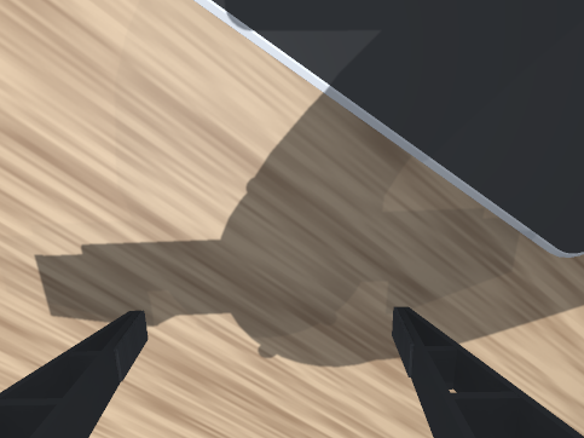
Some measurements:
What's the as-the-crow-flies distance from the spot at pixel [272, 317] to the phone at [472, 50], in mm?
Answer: 86 mm
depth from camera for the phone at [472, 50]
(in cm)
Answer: 8.9 cm
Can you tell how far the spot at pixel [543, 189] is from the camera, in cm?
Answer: 10.1 cm
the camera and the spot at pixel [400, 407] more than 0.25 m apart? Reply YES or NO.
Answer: NO
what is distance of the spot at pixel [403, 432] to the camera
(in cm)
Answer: 14.0 cm
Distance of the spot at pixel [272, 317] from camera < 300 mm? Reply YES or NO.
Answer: YES
